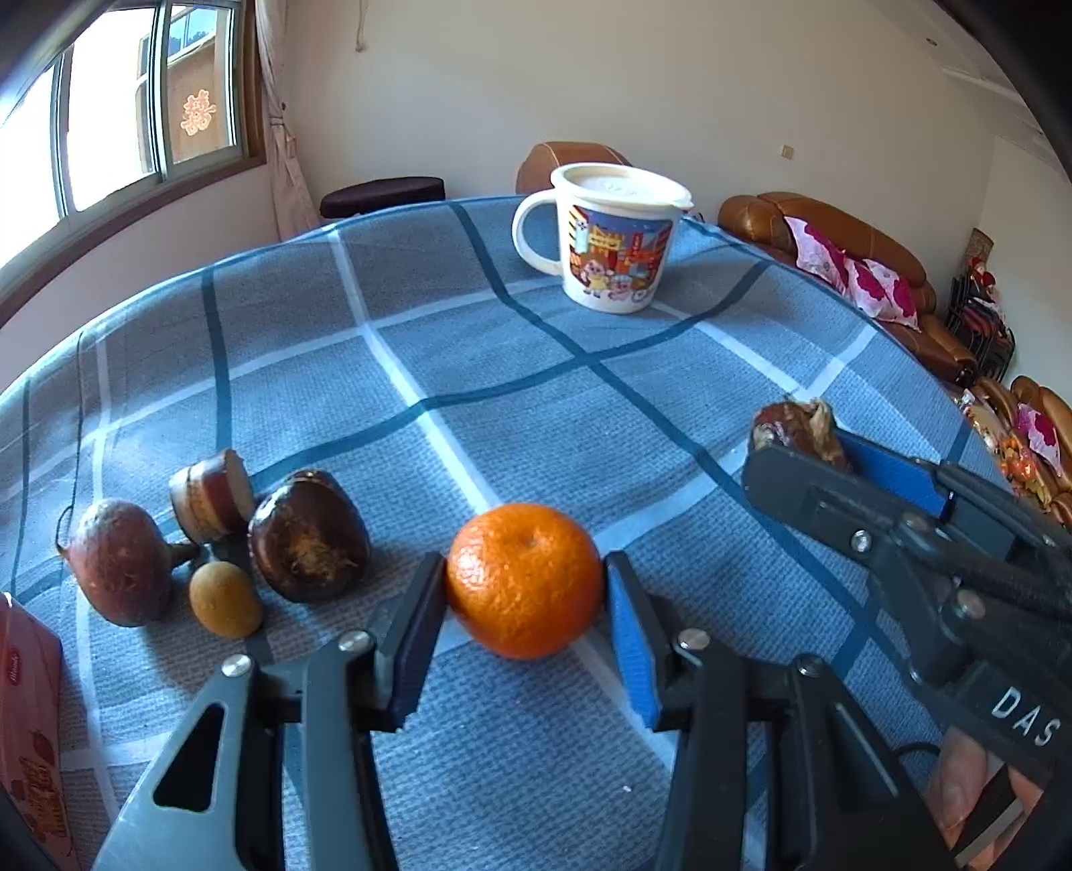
> which one is shorter in length in real life, the orange mandarin or the lidded cartoon mug? Answer in JSON.
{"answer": "orange mandarin"}
> Left or right: in which direction does the small tan round fruit at (224,599) need to move to be horizontally centred, with the camera kept still? Answer in JSON.
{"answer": "right"}
> With the small tan round fruit at (224,599) as the goal, is the required motion of the orange mandarin to the left or to the right in the image? Answer in JSON.
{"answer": "left"}
